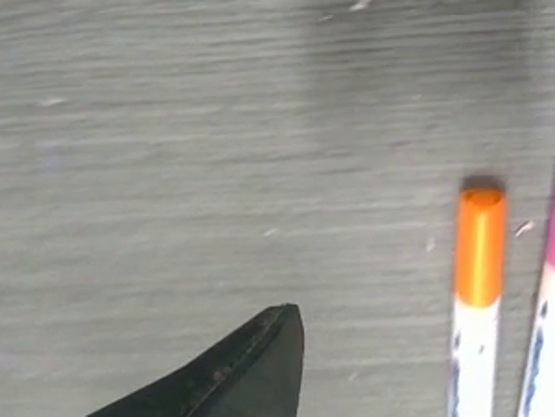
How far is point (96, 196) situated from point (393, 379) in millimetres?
98

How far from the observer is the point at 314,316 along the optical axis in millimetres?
232

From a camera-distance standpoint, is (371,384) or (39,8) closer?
(39,8)

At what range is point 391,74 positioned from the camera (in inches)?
7.62

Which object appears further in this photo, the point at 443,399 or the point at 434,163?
the point at 443,399

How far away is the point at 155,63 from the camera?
20.8cm

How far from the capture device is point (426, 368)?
0.232 meters

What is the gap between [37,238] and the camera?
0.242m

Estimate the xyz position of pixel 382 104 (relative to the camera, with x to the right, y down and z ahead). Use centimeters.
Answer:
(2.6, -2.6, 19.8)

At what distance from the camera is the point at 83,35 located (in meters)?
0.209

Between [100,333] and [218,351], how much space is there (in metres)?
0.139

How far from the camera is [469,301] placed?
0.677 feet

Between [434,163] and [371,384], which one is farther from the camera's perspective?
[371,384]

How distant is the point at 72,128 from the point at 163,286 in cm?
5.1

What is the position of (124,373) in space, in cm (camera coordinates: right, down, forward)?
(-4.5, 5.1, 25.8)

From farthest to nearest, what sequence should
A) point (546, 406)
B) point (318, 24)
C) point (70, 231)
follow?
1. point (70, 231)
2. point (546, 406)
3. point (318, 24)

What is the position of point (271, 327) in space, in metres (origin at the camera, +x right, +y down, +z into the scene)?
(0.000, 0.019, 0.131)

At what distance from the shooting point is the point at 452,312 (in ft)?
0.713

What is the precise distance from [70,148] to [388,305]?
0.094 m

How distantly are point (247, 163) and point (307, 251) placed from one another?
2.9 cm

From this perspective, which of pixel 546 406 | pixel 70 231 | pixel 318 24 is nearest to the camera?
pixel 318 24

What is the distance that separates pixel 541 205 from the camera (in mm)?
199
